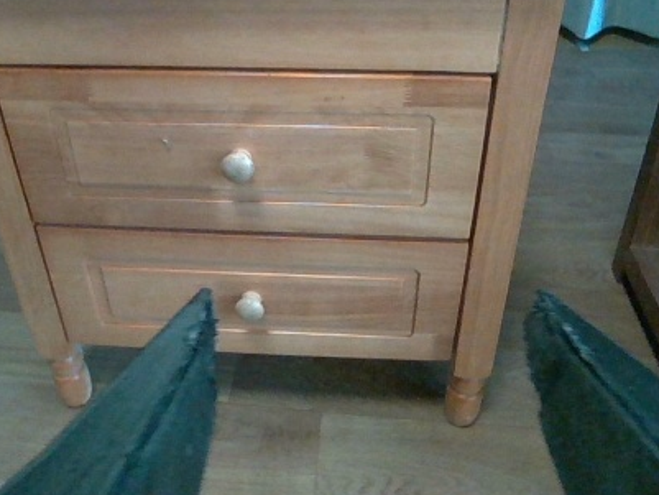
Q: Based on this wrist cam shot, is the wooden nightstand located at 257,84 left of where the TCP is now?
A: yes
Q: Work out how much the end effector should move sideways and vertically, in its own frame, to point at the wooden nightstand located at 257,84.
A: left: 4.5 cm / down: 12.0 cm
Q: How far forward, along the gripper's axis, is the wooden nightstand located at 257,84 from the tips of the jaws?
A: about 35.6 cm
